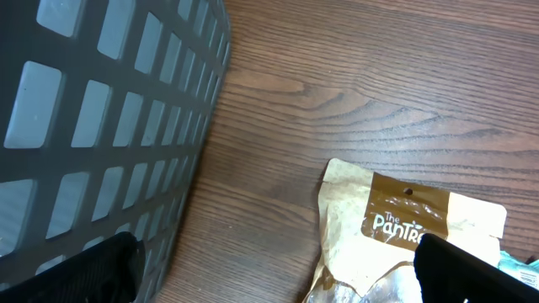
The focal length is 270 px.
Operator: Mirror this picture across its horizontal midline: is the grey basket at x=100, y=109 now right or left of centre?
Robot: Left.
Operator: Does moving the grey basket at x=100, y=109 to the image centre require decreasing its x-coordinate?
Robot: No.
